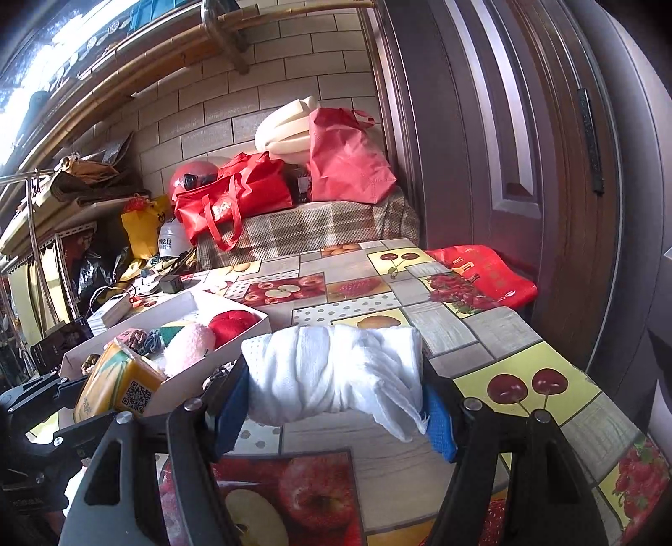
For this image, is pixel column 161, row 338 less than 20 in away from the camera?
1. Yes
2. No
1
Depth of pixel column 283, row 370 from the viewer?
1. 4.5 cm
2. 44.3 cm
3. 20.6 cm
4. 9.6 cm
4
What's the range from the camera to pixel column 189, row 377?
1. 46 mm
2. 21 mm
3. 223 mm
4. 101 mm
3
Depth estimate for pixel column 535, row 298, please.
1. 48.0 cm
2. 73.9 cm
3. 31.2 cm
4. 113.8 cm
1
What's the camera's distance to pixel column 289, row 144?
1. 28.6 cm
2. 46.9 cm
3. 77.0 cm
3
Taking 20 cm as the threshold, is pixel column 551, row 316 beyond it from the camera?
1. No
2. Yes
2
